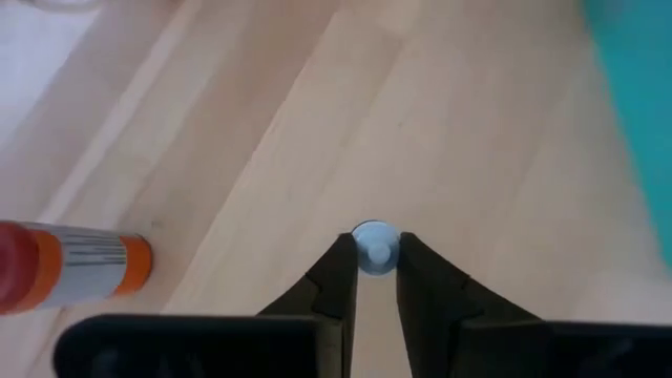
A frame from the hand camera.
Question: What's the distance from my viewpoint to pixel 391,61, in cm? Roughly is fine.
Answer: about 20 centimeters

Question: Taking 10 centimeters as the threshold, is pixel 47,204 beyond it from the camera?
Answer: yes

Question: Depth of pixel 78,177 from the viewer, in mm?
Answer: about 201 millimeters

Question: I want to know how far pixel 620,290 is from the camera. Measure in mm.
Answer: about 173 millimeters

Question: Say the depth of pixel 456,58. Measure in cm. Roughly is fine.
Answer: about 20 centimeters

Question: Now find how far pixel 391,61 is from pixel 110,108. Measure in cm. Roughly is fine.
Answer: about 17 centimeters

